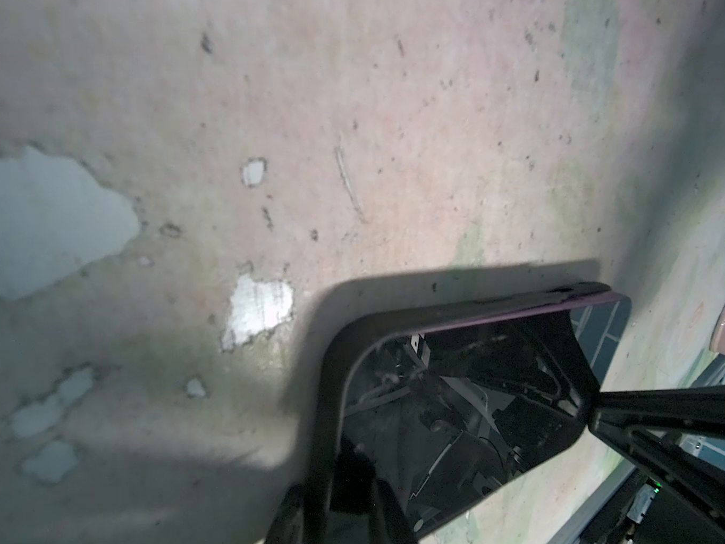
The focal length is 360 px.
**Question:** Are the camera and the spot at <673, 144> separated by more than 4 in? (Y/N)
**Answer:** Y.

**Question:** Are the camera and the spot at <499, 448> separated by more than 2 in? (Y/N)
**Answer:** Y.

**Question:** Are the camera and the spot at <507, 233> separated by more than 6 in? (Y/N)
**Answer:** N.

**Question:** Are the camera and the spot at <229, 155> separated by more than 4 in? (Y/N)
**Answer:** N.

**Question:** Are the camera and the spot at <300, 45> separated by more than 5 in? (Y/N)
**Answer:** N.

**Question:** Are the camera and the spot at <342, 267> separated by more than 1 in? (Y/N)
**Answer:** Y.

